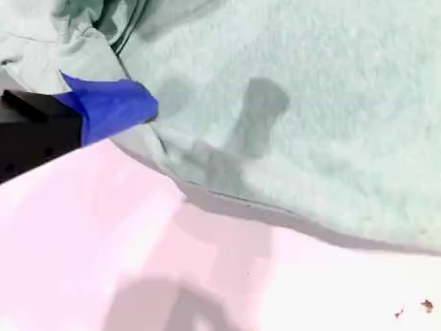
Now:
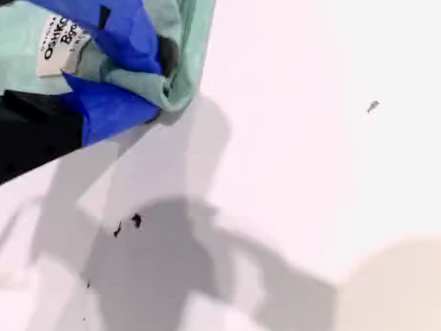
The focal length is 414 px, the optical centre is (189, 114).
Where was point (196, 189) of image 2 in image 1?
out of view
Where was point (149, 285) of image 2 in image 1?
out of view
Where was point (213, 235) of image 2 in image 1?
out of view
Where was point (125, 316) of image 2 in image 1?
out of view
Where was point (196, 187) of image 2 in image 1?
out of view
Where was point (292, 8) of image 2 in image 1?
out of view
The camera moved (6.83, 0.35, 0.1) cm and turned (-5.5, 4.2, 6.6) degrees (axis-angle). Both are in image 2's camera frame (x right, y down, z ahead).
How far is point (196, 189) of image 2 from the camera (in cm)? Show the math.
Same point in image 1: out of view, so can't triangulate
Depth ≈ 10.6 cm
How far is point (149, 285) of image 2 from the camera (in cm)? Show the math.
Same point in image 1: out of view, so can't triangulate
Depth ≈ 10.8 cm
